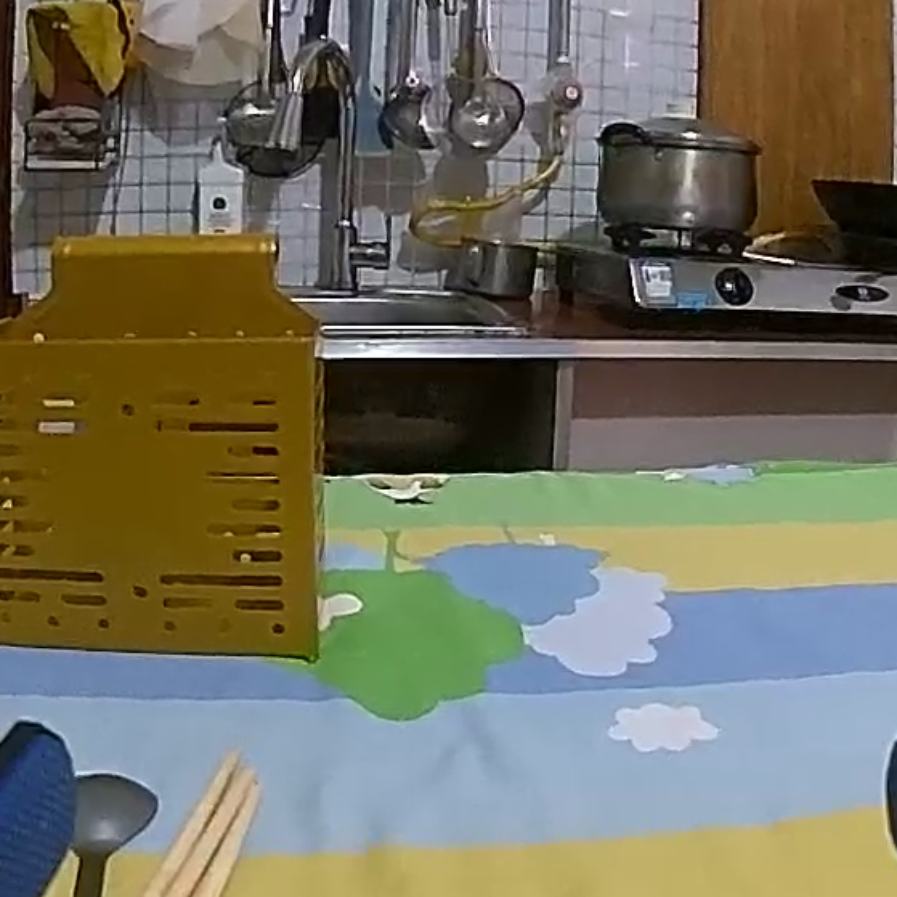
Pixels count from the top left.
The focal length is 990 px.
Prompt: To put the yellow perforated utensil holder near (137, 427) dead centre, is aiming the camera a bit more to the left the correct fix? Format: JSON
Response: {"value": "yes"}

Prompt: To centre the pot near (663, 174), which direction would be counterproductive to pan, left or right? Format: JSON
Response: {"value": "left"}

Prompt: Which way should the wrist camera pan, right or left, to bring the yellow perforated utensil holder near (137, 427) to the middle of the image? Format: JSON
Response: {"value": "left"}

